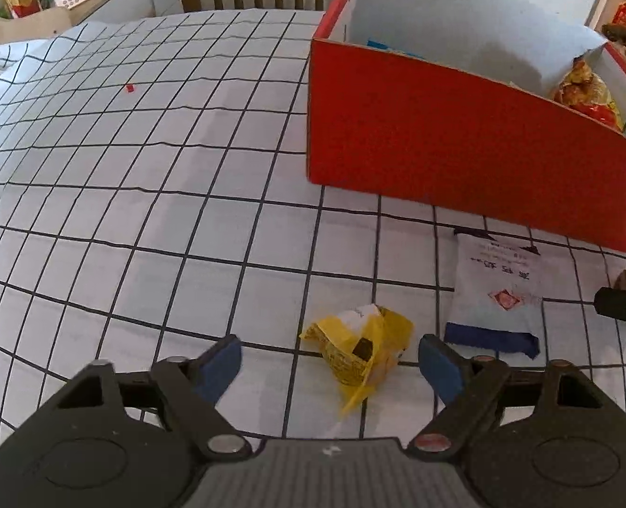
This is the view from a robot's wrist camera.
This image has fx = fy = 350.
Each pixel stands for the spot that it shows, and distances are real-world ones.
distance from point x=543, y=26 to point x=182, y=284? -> Roughly 40.2 cm.
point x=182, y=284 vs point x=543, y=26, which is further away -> Point x=543, y=26.
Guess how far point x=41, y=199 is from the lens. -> Roughly 23.1 cm.
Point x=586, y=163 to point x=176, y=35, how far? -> Roughly 45.2 cm.
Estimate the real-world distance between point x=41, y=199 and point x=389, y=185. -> Roughly 28.2 cm.
